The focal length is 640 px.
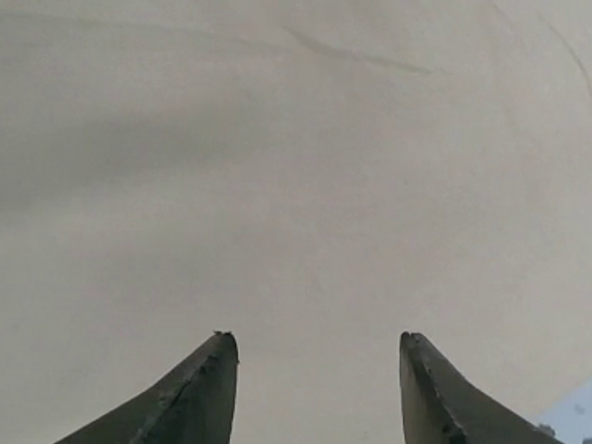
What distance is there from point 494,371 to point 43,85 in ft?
0.738

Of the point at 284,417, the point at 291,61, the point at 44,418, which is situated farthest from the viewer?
the point at 284,417

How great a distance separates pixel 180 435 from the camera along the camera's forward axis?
9.4cm

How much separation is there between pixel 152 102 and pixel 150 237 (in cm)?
4.5

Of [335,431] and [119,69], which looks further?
[335,431]

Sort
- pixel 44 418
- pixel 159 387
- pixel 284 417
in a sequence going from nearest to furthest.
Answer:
1. pixel 159 387
2. pixel 44 418
3. pixel 284 417

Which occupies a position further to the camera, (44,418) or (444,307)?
(444,307)

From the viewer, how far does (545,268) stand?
27.9 centimetres

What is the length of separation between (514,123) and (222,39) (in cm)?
11.8

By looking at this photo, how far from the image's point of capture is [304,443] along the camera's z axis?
274 millimetres

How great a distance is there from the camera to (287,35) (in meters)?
0.206

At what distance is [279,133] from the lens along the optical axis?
0.217m

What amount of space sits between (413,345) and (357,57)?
117 mm

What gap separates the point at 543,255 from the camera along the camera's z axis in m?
0.275

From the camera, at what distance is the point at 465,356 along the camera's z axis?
28.4cm

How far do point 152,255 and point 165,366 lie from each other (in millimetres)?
46

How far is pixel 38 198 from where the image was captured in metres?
0.203

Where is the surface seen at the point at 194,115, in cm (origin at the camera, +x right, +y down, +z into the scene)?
(-3.2, -3.4, 20.7)

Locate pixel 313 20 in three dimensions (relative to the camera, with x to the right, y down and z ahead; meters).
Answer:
(0.006, -0.065, 0.206)

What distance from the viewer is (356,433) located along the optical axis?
0.923ft

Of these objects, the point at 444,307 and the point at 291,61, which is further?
the point at 444,307

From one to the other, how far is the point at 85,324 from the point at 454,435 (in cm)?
16.6

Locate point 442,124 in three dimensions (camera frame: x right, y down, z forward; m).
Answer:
(0.055, -0.036, 0.234)
